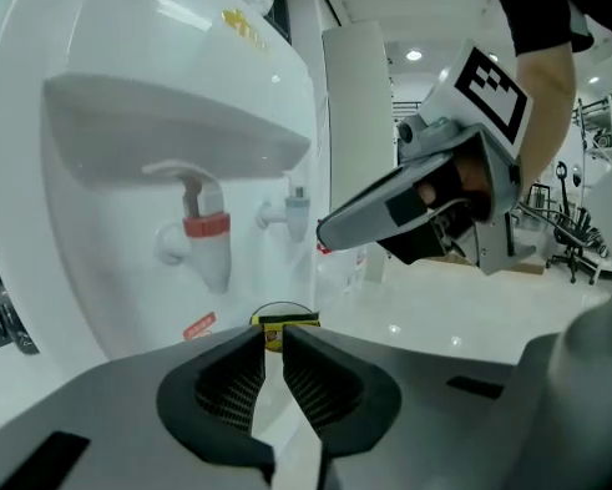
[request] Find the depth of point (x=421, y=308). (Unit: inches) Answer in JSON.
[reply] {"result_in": 44.9}
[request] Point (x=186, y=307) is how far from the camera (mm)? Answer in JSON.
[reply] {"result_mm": 132}
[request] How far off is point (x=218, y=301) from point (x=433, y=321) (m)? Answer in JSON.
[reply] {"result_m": 1.276}
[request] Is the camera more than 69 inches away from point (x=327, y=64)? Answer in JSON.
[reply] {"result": false}
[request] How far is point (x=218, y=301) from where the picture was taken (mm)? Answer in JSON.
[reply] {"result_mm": 165}
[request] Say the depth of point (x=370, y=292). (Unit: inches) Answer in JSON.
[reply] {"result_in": 51.3}
